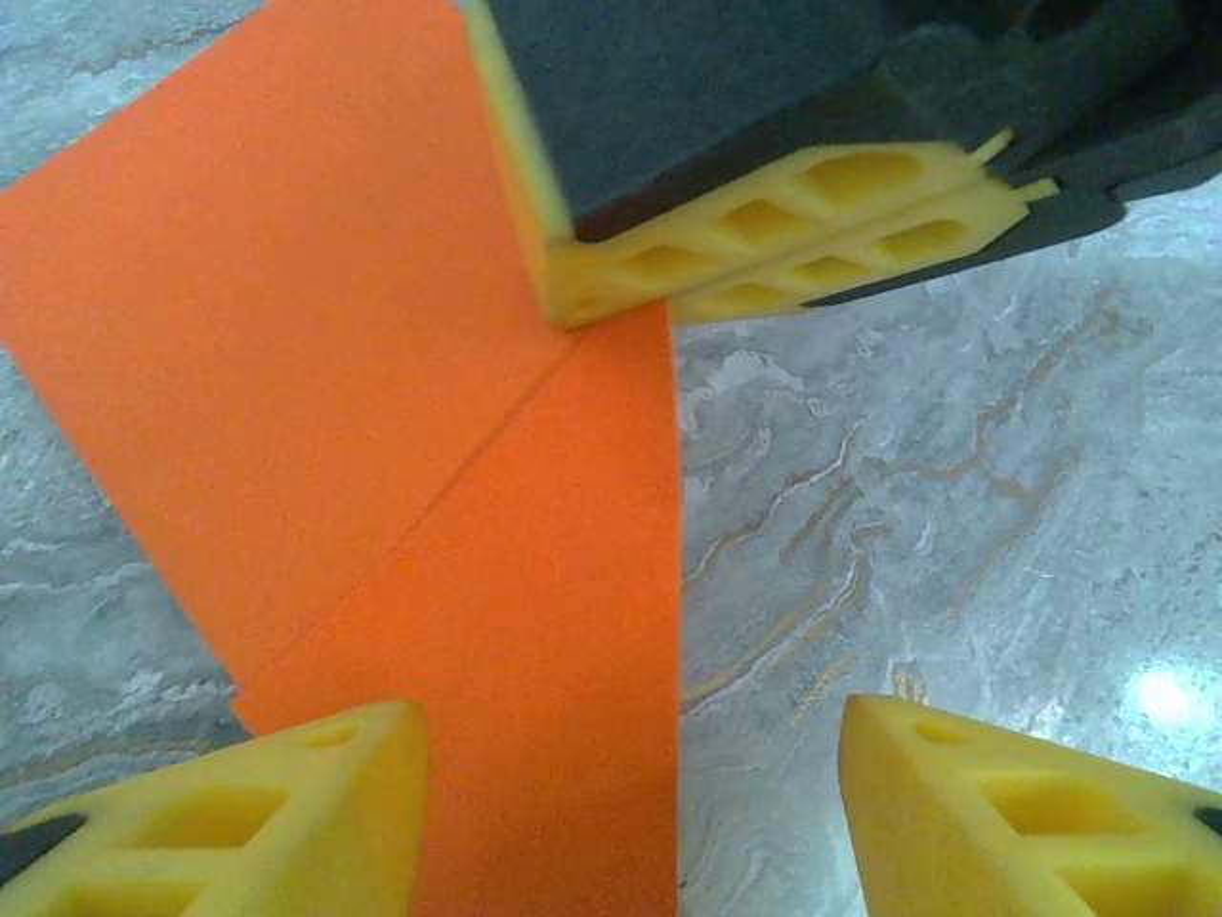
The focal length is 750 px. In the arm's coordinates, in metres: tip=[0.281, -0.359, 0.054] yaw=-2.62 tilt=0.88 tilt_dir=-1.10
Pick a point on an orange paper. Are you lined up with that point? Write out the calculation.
Orange paper: pixel (396, 488)
Where the gripper would land if lowered straight down: (621, 754)
Offset right in the image ≈ -0.038 m
Offset up in the image ≈ 0.039 m
Image right, in the arm's axes = (cos(yaw), sin(yaw)) = (cos(-2.62), sin(-2.62)) = (-0.867, -0.498)
Image up, in the arm's axes = (-sin(yaw), cos(yaw)) = (0.498, -0.867)
Move = offset right · image right + offset up · image up = -0.038 · (-0.867, -0.498) + 0.039 · (0.498, -0.867) = (0.052, -0.015) m
New position = tip + move = (0.281, -0.359) + (0.052, -0.015) = (0.333, -0.374) m
Distance to move = √(0.052² + (-0.015)²) = 0.054 m
Lined up (within 0.02 m)? 0.054 ≥ 0.02, so no
